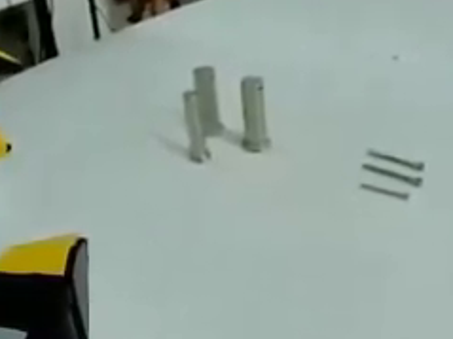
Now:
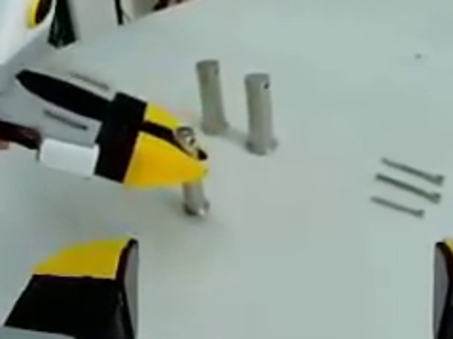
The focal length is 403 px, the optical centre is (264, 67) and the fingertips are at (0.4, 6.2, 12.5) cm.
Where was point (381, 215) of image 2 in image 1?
[368, 203]
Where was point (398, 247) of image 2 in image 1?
[385, 232]
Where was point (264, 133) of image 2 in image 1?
[258, 132]
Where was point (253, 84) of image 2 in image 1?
[247, 86]
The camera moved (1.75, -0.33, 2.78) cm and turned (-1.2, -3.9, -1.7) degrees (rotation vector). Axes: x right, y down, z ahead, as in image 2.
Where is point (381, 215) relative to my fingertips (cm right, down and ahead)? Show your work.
In image 1: (368, 203)
Lens distortion: too large to triangulate
Estimated depth: about 24.7 cm
Right of the camera: about 7.8 cm
Down from the camera: about 9.9 cm
Offset = (right, down, depth) - fingertips = (7.8, 9.9, 24.7) - (0.4, 6.2, 12.5) = (7.4, 3.7, 12.2) cm
Between the fingers? no
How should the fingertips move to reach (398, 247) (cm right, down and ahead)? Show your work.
In image 1: (385, 232)
Lens distortion: too large to triangulate
Estimated depth: about 22.0 cm
Right of the camera: about 8.3 cm
Down from the camera: about 11.1 cm
Offset = (right, down, depth) - fingertips = (8.3, 11.1, 22.0) - (0.4, 6.2, 12.5) = (7.9, 4.9, 9.5) cm
Between the fingers? no
